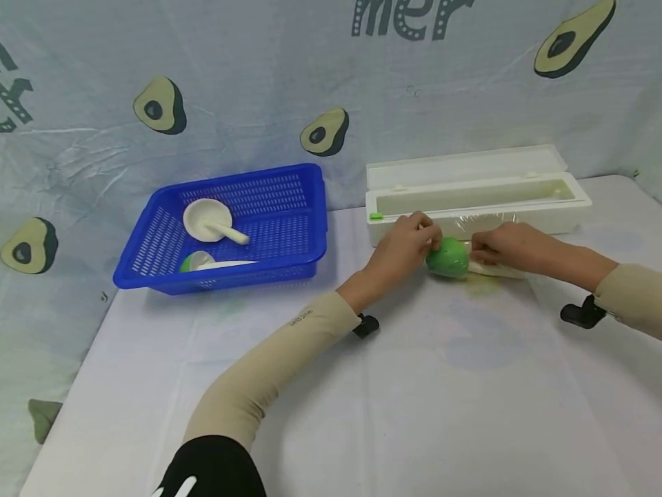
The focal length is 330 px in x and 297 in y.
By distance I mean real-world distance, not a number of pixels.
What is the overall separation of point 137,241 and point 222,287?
16.9cm

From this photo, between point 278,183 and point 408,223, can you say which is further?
point 278,183

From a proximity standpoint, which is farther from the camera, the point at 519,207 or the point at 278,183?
the point at 278,183

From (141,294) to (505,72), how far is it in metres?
0.734

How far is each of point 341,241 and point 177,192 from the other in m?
0.345

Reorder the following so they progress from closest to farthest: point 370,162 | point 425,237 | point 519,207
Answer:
point 425,237 → point 519,207 → point 370,162

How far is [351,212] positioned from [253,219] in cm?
20.7

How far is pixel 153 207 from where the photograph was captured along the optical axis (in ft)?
2.059

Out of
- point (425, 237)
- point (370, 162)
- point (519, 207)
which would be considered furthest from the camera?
point (370, 162)

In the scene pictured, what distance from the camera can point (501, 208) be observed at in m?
0.513

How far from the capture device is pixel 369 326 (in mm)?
473

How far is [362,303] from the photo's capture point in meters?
0.437

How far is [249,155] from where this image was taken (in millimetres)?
619

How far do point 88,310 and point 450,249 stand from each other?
2.026 ft

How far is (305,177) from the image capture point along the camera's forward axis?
64.6cm

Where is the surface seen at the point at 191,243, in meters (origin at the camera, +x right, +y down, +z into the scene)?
(-0.284, -0.011, 0.670)

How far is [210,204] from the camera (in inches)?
25.79

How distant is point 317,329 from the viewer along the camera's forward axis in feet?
1.292

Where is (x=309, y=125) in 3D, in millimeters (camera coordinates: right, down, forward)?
(-38, -235, 571)

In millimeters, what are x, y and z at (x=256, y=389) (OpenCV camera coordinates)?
(-79, 167, 352)

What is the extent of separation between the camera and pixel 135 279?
540 mm

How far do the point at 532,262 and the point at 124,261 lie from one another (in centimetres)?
61.1
